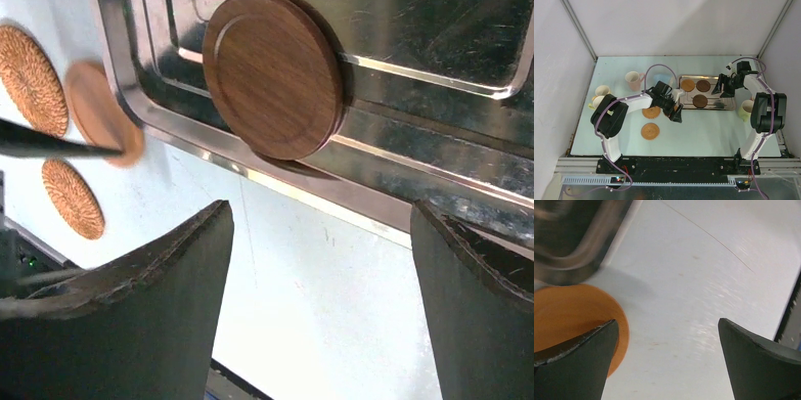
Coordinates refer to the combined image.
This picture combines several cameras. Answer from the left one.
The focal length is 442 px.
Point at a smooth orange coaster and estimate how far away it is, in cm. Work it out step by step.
Pixel: (95, 104)
Opposite edges: (71, 65), (131, 165)
Size in pixels = √((131 − 71)² + (165 − 65)²) = 117 px
True size ≈ 9.1 cm
Distance from the camera = focal length × true size ÷ size in pixels = 442 × 9.1 ÷ 117 = 34.4 cm
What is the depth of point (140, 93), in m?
0.31
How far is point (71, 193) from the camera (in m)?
0.45
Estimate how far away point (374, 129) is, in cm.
21.5
